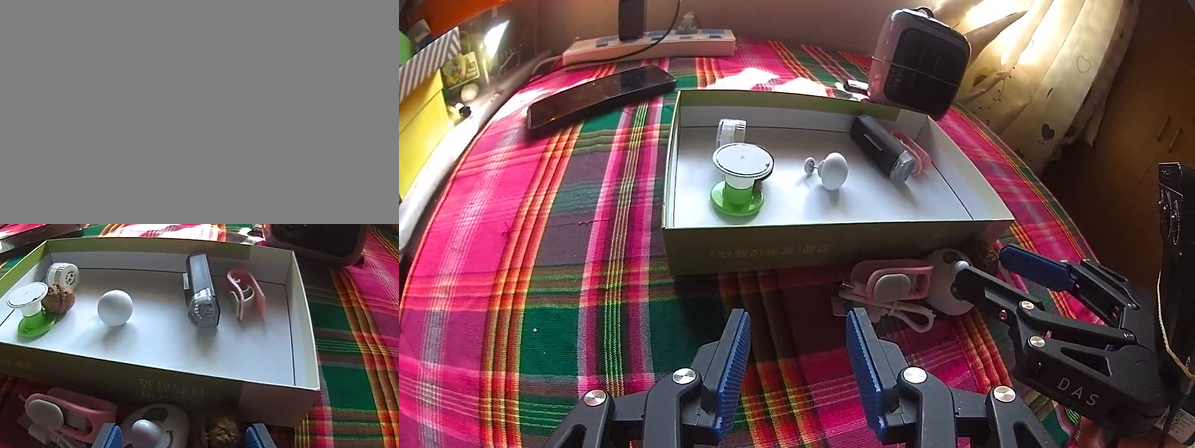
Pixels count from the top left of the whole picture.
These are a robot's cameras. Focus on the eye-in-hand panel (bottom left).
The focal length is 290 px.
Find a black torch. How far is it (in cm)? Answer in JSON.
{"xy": [202, 292], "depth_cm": 19.3}
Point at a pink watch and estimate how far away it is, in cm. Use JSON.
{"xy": [247, 292], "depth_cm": 21.5}
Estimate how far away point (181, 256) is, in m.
0.24
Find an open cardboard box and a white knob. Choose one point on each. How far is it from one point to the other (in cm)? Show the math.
Open cardboard box: pixel (301, 343), depth ≈ 16.9 cm
White knob: pixel (115, 308), depth ≈ 19.8 cm
Gap in the image plane ≈ 12.3 cm
Depth gap = 19.8 - 16.9 = 2.9 cm
Total distance = √(gap in the image plane² + depth gap²) = √(12.3² + 2.9²) = 12.6 cm
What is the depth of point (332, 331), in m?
0.21
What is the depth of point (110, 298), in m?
0.20
